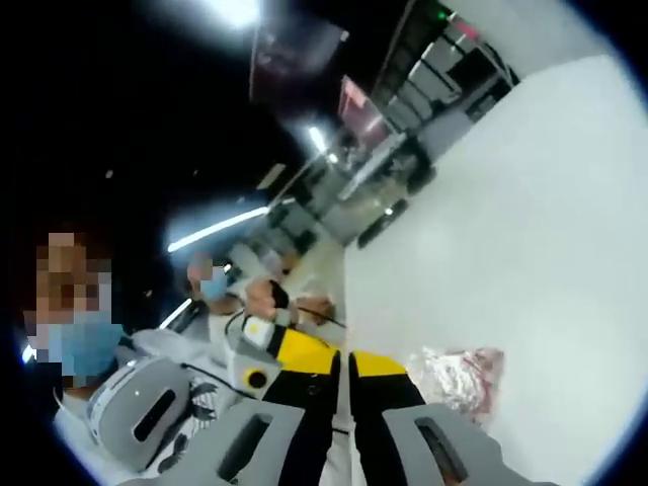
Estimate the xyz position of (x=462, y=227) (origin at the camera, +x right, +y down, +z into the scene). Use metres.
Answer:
(0.169, -0.033, 0.257)

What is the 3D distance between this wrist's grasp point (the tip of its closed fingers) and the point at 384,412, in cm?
7.4

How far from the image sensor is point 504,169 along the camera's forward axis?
9.81 inches

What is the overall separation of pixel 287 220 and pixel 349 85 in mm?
4137

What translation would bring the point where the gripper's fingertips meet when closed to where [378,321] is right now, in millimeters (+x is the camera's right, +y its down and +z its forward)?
(39, 33, 132)

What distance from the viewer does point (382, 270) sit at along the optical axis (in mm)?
360

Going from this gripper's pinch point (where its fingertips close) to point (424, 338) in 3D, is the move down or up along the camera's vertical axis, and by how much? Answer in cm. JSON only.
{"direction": "down", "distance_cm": 2.7}

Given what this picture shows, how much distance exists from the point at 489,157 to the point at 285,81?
0.69 m

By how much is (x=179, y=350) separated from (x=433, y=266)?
0.35m

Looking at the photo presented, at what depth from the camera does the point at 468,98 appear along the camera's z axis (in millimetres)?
1376

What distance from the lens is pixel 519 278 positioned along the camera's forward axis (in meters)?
0.13

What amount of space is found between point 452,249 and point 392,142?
0.44m

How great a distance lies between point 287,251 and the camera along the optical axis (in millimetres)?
4655

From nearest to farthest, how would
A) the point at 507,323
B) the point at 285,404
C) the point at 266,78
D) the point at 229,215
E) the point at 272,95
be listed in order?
the point at 285,404 → the point at 507,323 → the point at 266,78 → the point at 272,95 → the point at 229,215

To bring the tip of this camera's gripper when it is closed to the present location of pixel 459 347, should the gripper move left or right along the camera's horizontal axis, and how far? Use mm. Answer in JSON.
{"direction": "right", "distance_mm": 86}

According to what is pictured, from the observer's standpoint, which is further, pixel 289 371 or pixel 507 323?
pixel 507 323

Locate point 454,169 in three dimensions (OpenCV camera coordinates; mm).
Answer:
(276, -196, 431)

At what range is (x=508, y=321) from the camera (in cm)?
11.7

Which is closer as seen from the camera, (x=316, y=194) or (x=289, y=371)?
(x=289, y=371)

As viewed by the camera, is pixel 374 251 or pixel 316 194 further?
pixel 316 194

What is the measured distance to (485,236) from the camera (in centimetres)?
20.5

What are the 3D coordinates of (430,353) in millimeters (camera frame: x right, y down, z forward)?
(80, 89, 159)

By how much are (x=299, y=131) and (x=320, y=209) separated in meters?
3.65

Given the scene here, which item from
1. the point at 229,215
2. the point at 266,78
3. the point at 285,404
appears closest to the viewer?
the point at 285,404

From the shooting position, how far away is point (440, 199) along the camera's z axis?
1.240 feet

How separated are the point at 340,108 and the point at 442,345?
85.3 cm

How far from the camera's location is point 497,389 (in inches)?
3.36
